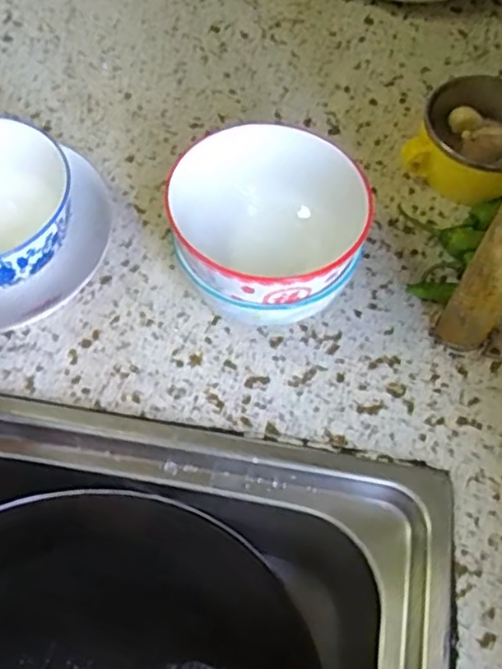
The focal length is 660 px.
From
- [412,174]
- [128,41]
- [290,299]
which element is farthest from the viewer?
[128,41]

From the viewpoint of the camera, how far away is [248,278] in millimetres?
375

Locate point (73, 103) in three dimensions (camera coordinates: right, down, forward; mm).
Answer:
(-154, -201, 565)

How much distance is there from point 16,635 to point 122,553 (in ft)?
0.310

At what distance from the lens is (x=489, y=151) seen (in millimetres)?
515

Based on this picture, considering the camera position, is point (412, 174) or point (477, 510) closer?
point (477, 510)

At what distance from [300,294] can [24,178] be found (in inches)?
8.79

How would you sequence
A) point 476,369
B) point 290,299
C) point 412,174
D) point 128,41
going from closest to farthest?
point 290,299 < point 476,369 < point 412,174 < point 128,41

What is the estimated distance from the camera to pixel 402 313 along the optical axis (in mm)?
470

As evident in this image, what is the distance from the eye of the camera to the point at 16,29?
0.606 m

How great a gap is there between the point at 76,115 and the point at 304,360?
0.979 ft

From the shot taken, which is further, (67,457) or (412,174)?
(412,174)

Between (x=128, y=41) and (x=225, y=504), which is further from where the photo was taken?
(x=128, y=41)

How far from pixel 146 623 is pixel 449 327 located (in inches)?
12.29

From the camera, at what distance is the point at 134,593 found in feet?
1.623

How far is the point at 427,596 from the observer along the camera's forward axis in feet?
1.261

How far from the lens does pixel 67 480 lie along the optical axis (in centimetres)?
43.4

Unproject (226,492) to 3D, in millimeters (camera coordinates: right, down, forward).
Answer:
(-15, 99, 422)

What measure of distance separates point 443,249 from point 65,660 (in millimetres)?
414

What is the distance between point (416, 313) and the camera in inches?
18.49

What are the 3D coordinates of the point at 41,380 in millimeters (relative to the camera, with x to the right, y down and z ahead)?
(-140, 30, 445)

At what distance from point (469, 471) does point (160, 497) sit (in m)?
0.203

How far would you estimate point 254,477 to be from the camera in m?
0.424
